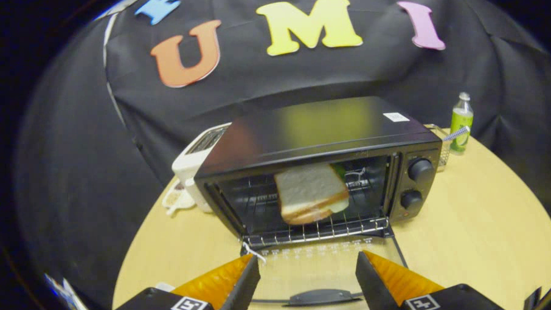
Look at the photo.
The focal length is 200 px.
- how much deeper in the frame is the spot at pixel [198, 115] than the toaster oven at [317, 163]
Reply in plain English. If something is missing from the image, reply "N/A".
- It's 48.7 cm farther away.
